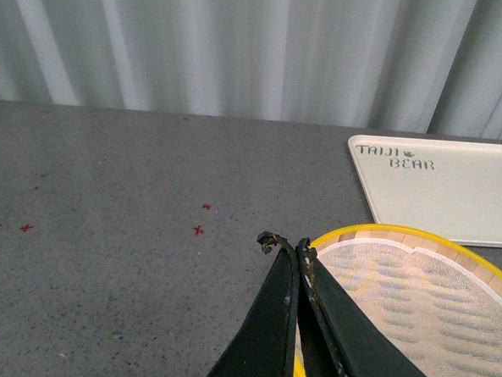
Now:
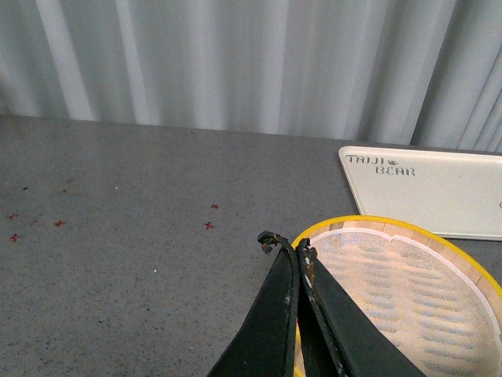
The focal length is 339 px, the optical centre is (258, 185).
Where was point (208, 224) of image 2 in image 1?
[198, 228]
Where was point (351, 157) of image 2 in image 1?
[362, 147]
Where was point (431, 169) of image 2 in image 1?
[452, 162]
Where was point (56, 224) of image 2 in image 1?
[22, 228]
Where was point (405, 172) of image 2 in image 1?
[423, 165]
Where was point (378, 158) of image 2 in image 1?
[393, 148]
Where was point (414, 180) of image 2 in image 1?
[433, 174]
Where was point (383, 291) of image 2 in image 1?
[404, 318]
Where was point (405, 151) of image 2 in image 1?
[423, 140]
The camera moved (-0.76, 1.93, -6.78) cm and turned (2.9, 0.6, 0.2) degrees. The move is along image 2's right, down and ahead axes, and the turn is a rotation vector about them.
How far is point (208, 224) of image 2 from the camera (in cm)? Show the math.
Same point in image 1: (198, 228)
Lens distortion: small
Corrected for the turn = (198, 228) rotated by (-2.9, -0.6, -0.2) degrees = (194, 246)
Disparity in y = 246 - 224 = 22 px
Pixels from centre = 246 - 185 = 61 px
Depth = (focal length · move down - pixels from centre · move ahead) / disparity = (339 · 1.93 - 61 · (-6.78)) / 22 = (654.27 - (-413.58)) / 22 = 1067.85 / 22 = 48.5 cm
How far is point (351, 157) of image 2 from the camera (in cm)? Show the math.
Same point in image 1: (362, 147)
Lens distortion: small
Corrected for the turn = (362, 147) rotated by (-2.9, -0.6, -0.2) degrees = (358, 164)
Disparity in x = 358 - 351 = 7 px, too small to triangulate
Estimated depth ≈ 68.4 cm
